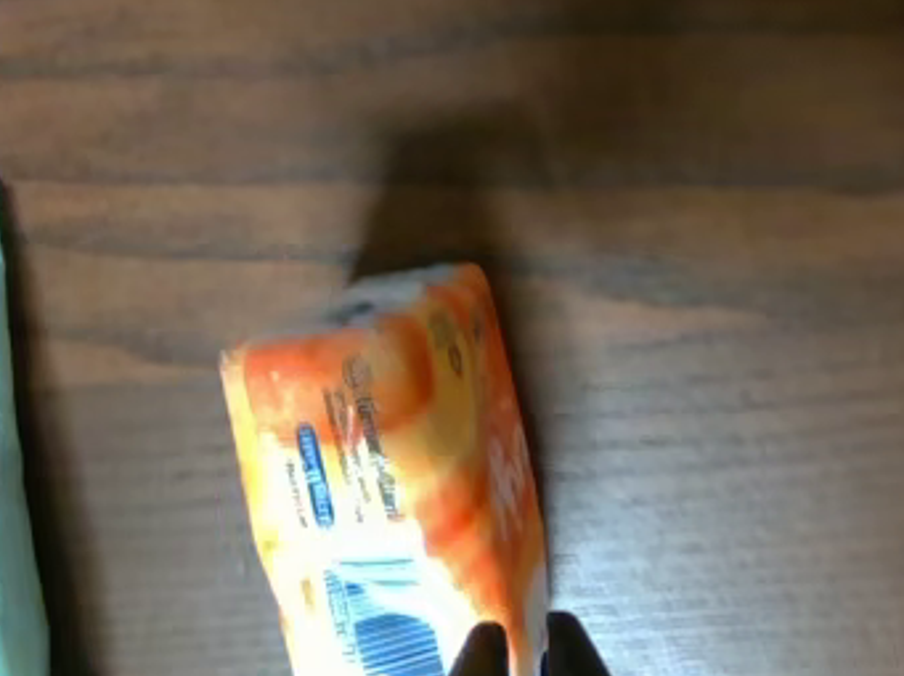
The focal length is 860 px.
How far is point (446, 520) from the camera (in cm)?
11.3
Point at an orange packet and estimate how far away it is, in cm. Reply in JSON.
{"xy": [372, 398], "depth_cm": 10.7}
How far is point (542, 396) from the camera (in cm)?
15.7
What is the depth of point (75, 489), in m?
0.173
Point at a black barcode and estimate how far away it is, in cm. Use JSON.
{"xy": [385, 634], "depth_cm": 11.4}
